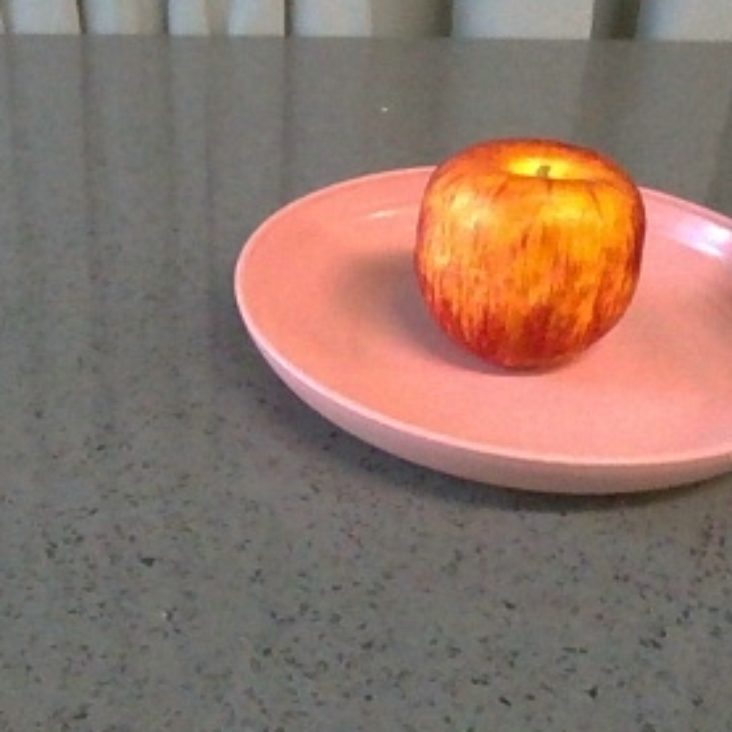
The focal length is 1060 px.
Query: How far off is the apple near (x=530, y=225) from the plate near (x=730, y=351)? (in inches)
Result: 3.8 in
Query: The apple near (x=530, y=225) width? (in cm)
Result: 6.8 cm
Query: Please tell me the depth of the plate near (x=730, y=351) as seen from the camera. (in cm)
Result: 34.8 cm
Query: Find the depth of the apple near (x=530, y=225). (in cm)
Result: 30.2 cm
